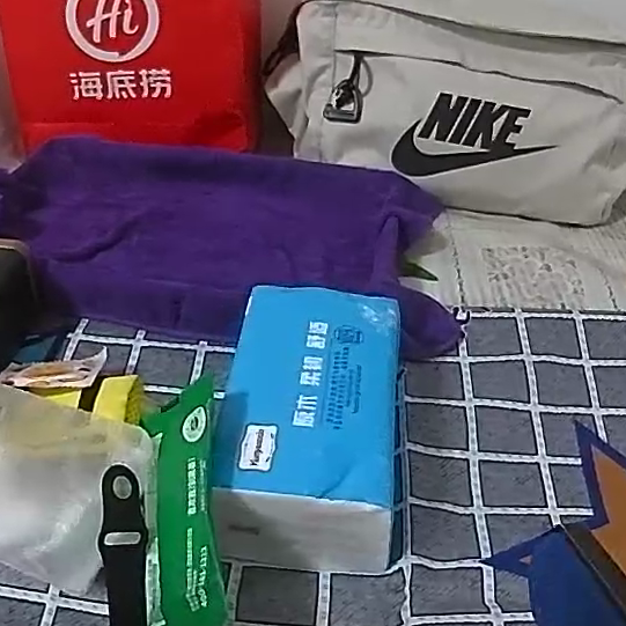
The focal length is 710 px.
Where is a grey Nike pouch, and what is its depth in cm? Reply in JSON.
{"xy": [505, 104], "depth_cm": 55.2}
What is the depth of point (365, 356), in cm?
36.6
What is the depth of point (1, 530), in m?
0.286
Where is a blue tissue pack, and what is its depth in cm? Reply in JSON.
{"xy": [313, 391], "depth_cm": 34.8}
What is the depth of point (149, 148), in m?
0.634
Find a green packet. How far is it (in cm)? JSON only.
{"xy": [184, 584], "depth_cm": 28.0}
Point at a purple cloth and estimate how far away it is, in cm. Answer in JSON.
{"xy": [139, 235], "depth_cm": 57.3}
